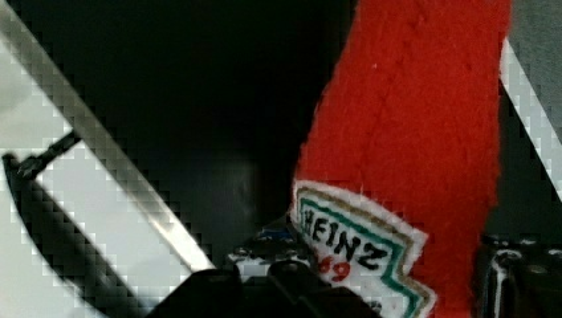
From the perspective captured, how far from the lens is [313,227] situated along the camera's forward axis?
0.16 metres

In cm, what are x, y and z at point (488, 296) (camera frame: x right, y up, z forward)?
(6.0, -4.2, 12.3)

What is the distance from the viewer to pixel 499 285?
4.64 inches

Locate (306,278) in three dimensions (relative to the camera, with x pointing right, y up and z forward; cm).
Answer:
(0.5, -3.2, 10.5)

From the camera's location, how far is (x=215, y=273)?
10.5cm

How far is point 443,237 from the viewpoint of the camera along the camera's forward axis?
163 mm

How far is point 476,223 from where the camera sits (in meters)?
0.17

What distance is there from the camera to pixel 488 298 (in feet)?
0.40

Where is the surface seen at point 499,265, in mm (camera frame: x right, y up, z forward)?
(61, -32, 118)

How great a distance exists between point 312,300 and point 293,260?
0.03 metres

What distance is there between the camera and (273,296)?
0.340 ft

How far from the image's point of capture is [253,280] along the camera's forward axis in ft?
0.36

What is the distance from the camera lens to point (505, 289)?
4.54 inches
